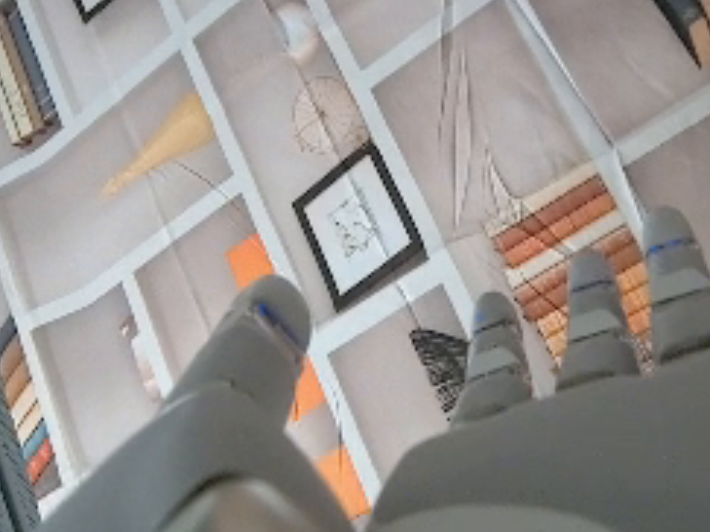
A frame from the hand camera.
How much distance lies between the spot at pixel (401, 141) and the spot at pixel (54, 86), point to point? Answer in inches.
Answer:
16.4
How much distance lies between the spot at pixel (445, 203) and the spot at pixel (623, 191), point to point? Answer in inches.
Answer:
5.8
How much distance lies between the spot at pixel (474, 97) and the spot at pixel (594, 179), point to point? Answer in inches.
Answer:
4.7
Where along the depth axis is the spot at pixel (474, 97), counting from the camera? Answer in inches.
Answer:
21.1
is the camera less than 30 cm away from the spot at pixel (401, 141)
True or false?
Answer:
False
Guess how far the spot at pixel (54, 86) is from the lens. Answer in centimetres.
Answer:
74.8
